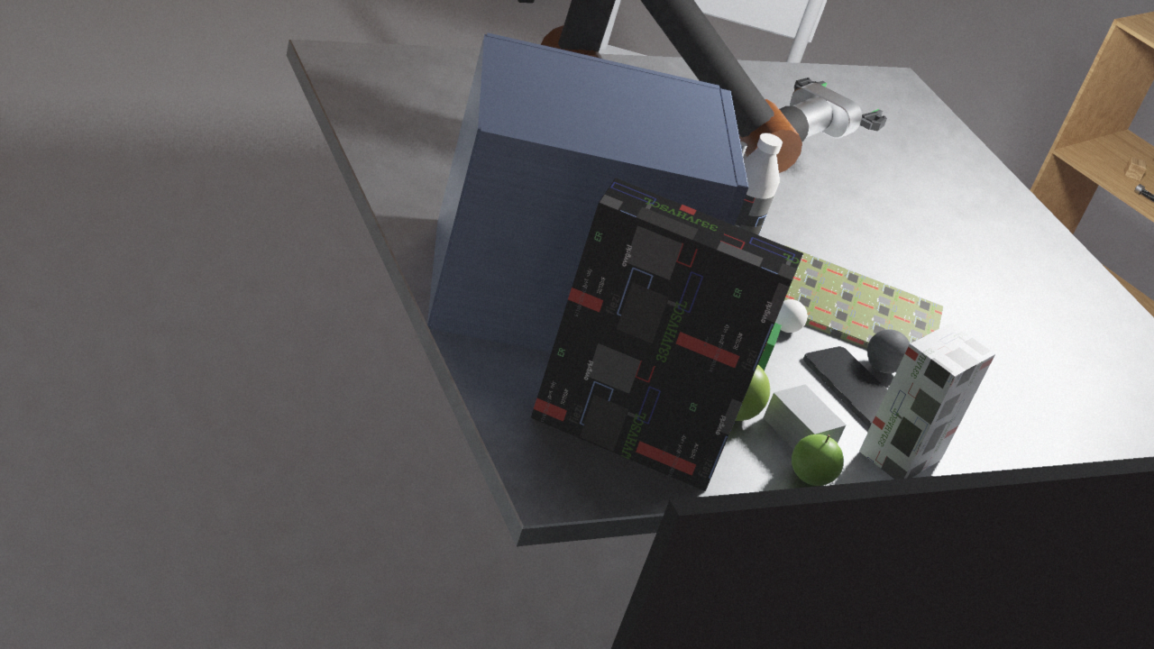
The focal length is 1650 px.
How far is the phone seen at x=848, y=380 to the ball seen at x=792, y=316? Use a full sentence.
=> The distance of the phone seen at x=848, y=380 from the ball seen at x=792, y=316 is about 0.11 m.
Let me know how far beyond the ball seen at x=792, y=316 point x=183, y=361 sits along the viewing direction. Use a full sentence.
=> The additional distance from the camera to point x=183, y=361, beyond the ball seen at x=792, y=316, is 0.82 m.
Looking at this photo, would you say the box seen at x=663, y=332 is nearer to the camera than the book seen at x=858, y=304? (yes/no)
=> yes
Give me the depth of the phone seen at x=848, y=380. Use a full sentence.
=> The phone seen at x=848, y=380 appears at a camera distance of 2.07 m.
If I'm looking through this camera, how far away is point x=758, y=329? Use a full sentence.
=> The camera's distance to point x=758, y=329 comes out to 1.71 m.
